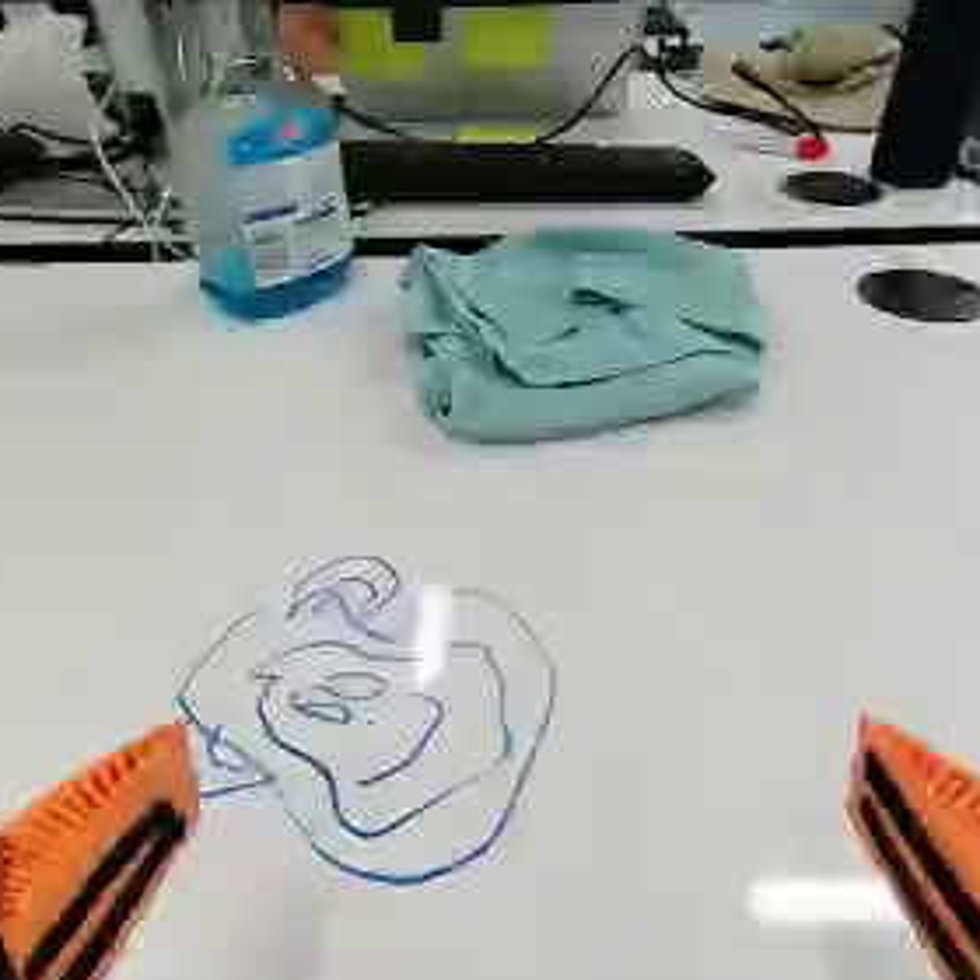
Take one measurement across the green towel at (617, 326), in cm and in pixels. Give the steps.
Physical size ≈ 22.2 cm
Opposite edges: (411, 353), (765, 308)
Apparent size = sqrt((765 - 411)^2 + (353 - 308)^2) = 357 px
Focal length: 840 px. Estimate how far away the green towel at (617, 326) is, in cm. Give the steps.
Depth = focal length * physical size / apparent size = 840 * 22.2 / 357 = 52.2 cm
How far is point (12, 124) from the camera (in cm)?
70.5
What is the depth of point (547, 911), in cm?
24.6
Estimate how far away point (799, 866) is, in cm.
25.7
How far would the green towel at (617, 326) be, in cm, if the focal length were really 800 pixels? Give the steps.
Depth = focal length * physical size / apparent size = 800 * 22.2 / 357 = 49.7 cm
